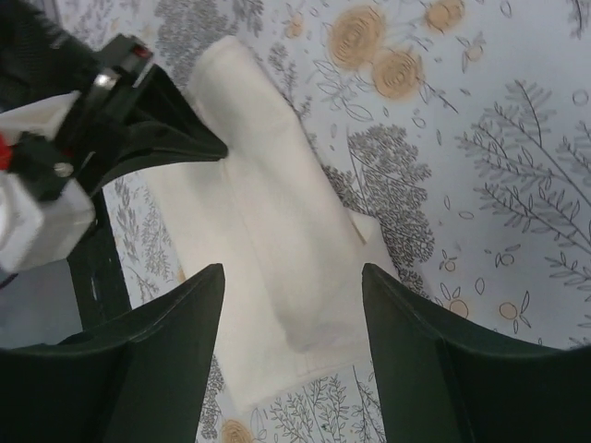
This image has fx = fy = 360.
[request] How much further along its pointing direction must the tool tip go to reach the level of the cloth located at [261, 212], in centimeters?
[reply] 10.3 cm
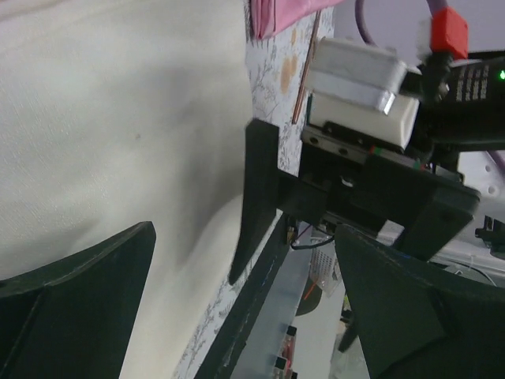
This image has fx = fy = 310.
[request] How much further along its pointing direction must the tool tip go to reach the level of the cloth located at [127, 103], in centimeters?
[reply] 5.8 cm
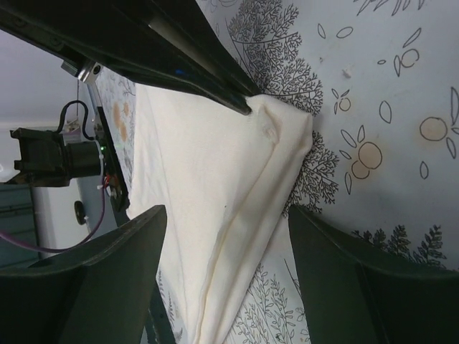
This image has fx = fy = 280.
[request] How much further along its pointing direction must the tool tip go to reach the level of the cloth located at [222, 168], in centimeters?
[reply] 4.8 cm
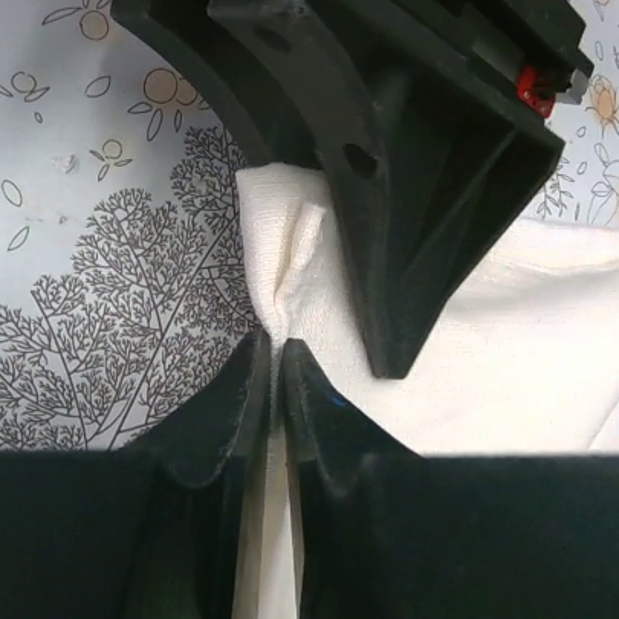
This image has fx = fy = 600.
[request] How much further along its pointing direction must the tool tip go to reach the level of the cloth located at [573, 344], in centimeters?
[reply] 5.0 cm
